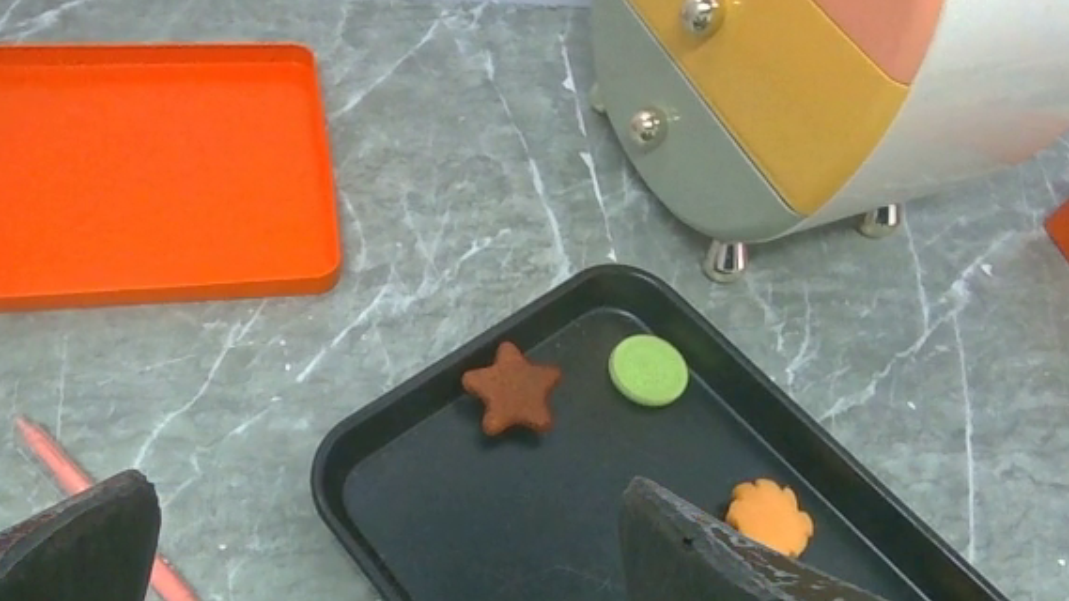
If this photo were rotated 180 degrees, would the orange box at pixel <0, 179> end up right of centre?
yes

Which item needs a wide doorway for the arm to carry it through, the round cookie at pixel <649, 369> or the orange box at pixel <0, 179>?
the orange box

